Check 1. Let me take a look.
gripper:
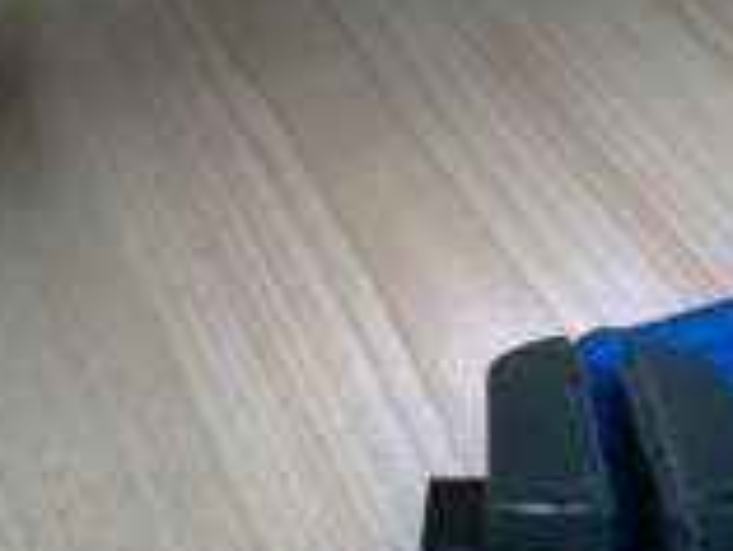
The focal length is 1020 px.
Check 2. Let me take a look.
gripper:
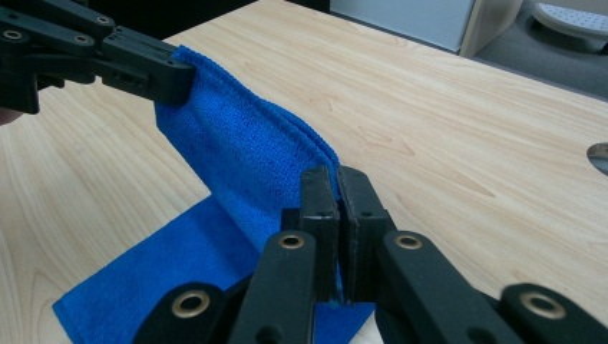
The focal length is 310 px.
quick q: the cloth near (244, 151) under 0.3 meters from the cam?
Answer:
Yes
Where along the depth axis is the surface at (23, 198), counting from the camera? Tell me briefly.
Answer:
About 0.279 meters from the camera.
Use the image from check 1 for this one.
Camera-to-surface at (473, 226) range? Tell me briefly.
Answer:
Somewhere near 0.151 meters.
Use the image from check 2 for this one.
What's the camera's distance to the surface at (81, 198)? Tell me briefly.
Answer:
Estimated at 0.274 meters.
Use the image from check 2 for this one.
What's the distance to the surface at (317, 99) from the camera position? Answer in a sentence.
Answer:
I'd say 0.347 meters.
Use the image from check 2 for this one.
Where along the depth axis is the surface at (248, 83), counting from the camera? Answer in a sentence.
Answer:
The depth is 0.378 meters.
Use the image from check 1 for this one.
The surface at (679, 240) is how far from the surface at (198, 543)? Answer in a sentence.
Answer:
I'd say 0.078 meters.
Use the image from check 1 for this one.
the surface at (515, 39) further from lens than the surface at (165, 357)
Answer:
Yes
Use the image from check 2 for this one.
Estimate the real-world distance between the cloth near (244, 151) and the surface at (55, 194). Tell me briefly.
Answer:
Around 0.248 meters.
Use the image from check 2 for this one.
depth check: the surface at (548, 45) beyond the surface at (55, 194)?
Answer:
Yes
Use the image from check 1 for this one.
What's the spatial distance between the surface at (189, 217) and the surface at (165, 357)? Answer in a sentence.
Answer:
The distance is about 0.025 meters.
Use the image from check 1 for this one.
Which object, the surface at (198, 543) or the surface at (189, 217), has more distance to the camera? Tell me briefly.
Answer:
The surface at (189, 217), by depth.
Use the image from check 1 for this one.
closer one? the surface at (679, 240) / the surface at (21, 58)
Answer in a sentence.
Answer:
That's the surface at (679, 240).
